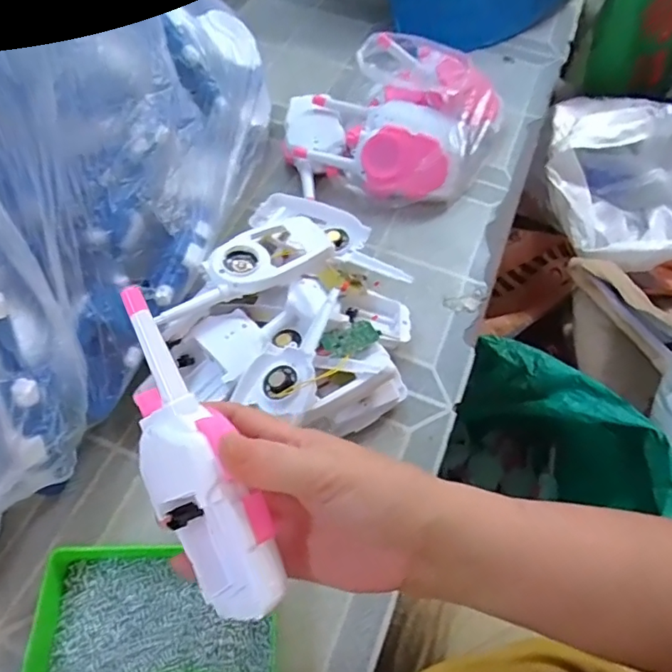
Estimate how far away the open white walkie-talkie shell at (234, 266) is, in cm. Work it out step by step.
Edges: (154, 318), (334, 250)
Actual size ≈ 15.9 cm
Apparent size = √((334 − 154)² + (318 − 250)²) = 192 px
Focal length ≈ 530 px
Depth = focal length × actual size ÷ apparent size = 530 × 15.9 ÷ 192 = 43.9 cm
